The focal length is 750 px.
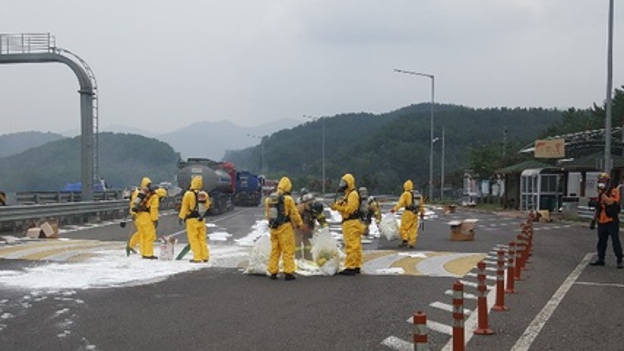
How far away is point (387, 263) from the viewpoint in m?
15.3

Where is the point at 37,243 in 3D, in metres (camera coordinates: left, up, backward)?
(7.23, -1.78, -19.21)

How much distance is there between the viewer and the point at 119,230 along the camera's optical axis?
25.1m

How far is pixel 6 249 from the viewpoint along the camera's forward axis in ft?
57.4

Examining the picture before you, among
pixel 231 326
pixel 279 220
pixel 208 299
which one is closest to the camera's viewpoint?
pixel 231 326

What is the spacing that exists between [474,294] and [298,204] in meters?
4.45

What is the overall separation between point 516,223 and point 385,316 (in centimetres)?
2538

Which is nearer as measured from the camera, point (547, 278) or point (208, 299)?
point (208, 299)

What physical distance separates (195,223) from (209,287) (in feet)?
10.8

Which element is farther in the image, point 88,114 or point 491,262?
point 88,114

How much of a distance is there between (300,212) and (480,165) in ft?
157

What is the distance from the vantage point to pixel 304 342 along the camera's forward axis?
768 centimetres

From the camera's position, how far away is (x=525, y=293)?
37.5ft

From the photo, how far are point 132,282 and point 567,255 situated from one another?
421 inches

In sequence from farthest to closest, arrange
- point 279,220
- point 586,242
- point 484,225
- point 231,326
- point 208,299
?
point 484,225 → point 586,242 → point 279,220 → point 208,299 → point 231,326

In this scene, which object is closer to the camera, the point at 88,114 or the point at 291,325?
the point at 291,325

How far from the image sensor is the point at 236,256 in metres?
16.4

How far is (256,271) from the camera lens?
43.5 feet

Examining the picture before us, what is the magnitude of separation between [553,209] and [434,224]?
11.6 metres

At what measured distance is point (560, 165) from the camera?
3970 cm

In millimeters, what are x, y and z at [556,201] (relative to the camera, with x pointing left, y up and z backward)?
(-12790, -1374, -40372)

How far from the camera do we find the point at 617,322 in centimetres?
910

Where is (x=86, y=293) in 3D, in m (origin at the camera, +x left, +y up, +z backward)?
(3.34, -1.74, -10.84)
